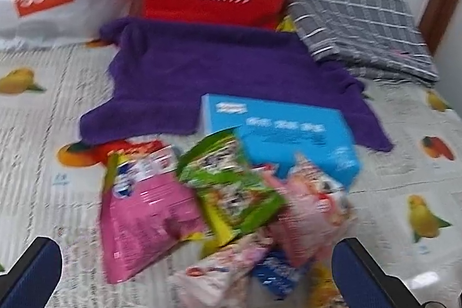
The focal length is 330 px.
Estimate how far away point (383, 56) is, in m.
0.50
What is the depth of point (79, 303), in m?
0.22
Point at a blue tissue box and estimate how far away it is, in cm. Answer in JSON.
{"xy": [283, 139], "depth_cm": 29.6}
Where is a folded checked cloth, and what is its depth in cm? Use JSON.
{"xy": [358, 32], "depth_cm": 52.8}
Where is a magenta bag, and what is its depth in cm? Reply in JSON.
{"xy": [144, 220], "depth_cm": 23.3}
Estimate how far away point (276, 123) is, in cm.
31.0
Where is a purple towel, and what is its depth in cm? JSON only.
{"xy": [203, 75], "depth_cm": 44.6}
